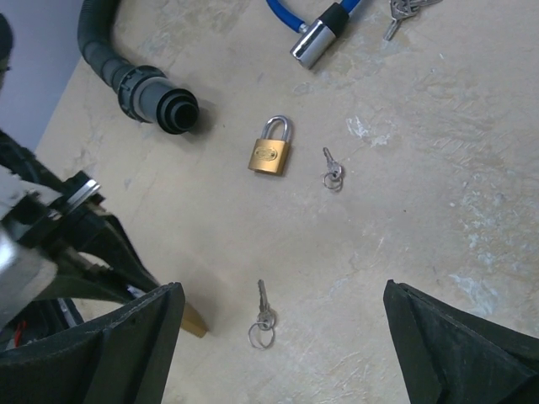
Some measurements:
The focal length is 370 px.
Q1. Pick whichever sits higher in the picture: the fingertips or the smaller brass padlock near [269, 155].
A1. The smaller brass padlock near [269, 155] is higher in the picture.

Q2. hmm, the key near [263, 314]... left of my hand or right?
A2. Confirmed: left.

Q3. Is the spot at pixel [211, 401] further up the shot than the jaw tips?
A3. No.

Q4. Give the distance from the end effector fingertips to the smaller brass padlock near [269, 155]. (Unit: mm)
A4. Around 216 mm, I'd say.

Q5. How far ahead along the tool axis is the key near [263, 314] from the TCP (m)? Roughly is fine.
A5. 0.09 m or so.

